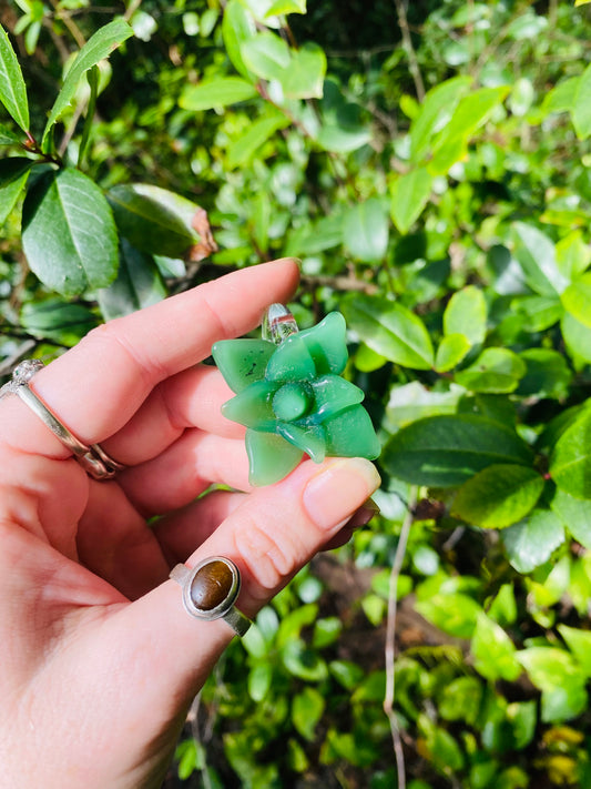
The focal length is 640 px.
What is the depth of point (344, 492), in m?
0.167
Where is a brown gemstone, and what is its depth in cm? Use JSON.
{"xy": [211, 585], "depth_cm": 16.1}
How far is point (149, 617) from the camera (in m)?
0.161
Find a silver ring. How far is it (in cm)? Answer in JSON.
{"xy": [212, 592], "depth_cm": 16.1}
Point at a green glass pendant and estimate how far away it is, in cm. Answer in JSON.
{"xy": [294, 395], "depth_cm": 16.8}
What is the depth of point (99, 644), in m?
0.160
